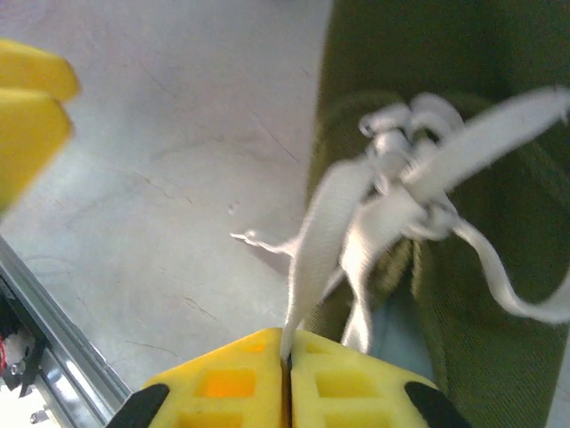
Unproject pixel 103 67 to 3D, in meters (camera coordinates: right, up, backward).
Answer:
(-0.164, 0.137, -0.320)

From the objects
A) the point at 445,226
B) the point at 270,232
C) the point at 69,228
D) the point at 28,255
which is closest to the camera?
the point at 445,226

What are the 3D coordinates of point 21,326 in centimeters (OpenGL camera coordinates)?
(-26.0, -11.2, -34.8)

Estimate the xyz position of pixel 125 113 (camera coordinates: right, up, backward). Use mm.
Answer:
(-133, 86, -296)

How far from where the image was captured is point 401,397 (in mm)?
60

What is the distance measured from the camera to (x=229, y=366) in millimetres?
71

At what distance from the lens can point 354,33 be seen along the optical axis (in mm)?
144

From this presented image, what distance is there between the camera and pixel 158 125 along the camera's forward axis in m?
0.271

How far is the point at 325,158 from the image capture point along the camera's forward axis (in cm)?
13.4

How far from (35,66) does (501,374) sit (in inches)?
8.11

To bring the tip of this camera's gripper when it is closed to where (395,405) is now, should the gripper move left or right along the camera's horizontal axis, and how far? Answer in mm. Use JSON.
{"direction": "right", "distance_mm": 18}

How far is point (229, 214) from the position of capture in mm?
225

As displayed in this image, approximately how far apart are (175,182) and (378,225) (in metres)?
0.200

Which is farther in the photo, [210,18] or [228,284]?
[210,18]

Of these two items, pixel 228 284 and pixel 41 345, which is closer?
pixel 228 284

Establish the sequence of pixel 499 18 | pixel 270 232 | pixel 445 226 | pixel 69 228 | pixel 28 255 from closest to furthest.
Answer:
1. pixel 445 226
2. pixel 499 18
3. pixel 270 232
4. pixel 69 228
5. pixel 28 255

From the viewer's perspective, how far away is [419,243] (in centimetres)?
10.2

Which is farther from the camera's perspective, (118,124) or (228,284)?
(118,124)

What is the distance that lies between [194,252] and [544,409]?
19.5cm

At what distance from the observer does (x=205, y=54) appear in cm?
24.9

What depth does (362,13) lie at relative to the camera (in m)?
0.143

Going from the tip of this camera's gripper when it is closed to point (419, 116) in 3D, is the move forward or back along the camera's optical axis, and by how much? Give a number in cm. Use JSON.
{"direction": "forward", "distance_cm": 1.9}

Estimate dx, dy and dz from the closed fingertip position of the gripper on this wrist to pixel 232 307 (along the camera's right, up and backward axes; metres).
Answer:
(-0.031, -0.022, -0.125)

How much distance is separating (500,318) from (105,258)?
286 millimetres

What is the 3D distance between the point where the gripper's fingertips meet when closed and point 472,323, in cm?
5.9

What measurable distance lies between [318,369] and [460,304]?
0.200ft

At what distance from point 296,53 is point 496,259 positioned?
0.167 metres
